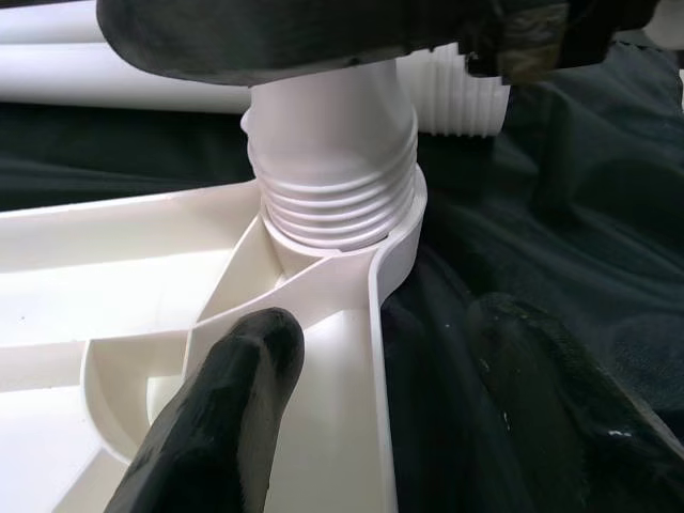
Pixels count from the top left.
(1) Not the pixel distance, the real one: how far is point (430, 372) from point (187, 195)?
Solution: About 10.9 cm.
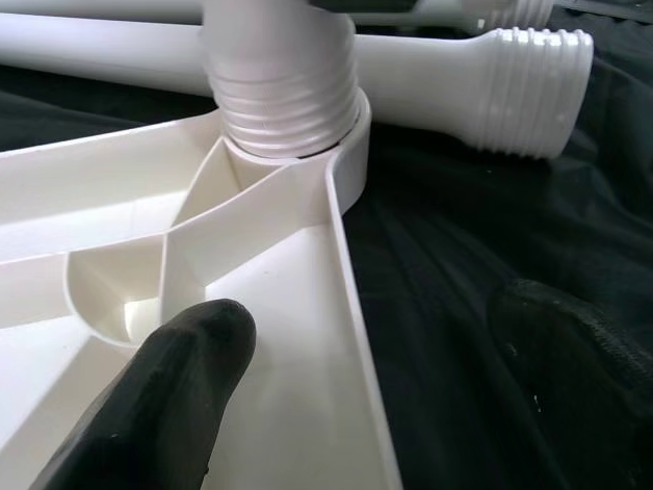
(2) Not the pixel distance, the real one: how far is point (287, 332) from point (625, 161)?
Solution: About 15.3 cm.
